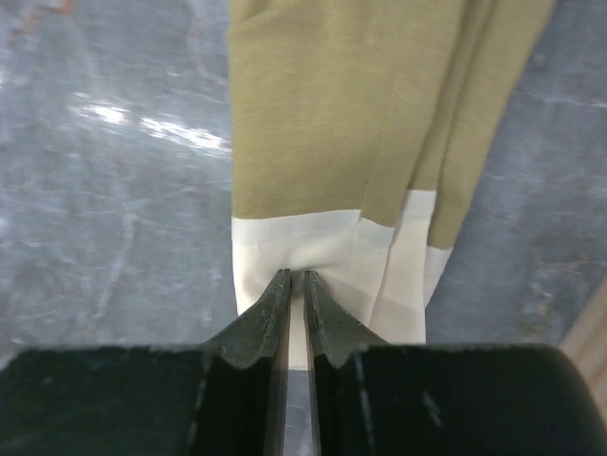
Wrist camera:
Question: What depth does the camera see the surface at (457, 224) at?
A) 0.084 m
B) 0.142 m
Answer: B

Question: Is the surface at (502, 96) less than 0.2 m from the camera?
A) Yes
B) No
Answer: A

